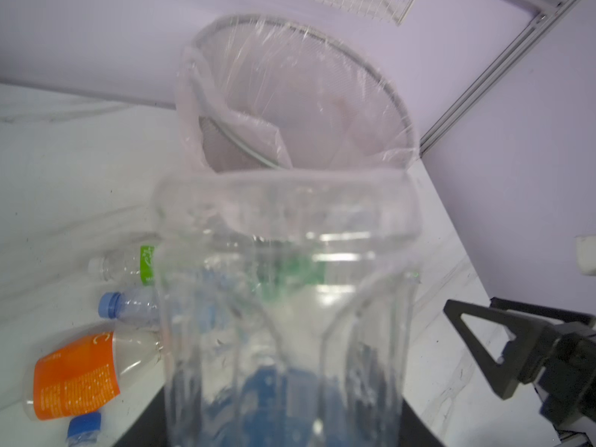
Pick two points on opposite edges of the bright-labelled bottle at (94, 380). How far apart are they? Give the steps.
Physical span ≈ 8.0 cm
Endpoints: (74, 341), (106, 402)
Span in pixels = √((106 − 74)² + (402 − 341)²) = 69 px
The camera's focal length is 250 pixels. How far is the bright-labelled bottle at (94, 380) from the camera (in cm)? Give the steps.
Depth = focal length × physical span / span in pixels = 250 × 8.0 / 69 = 29.0 cm
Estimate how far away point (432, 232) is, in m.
0.651
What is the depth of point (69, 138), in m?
0.474
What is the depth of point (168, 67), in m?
0.540
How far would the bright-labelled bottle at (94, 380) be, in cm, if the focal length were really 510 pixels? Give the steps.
Depth = focal length × physical span / span in pixels = 510 × 8.0 / 69 = 59.1 cm
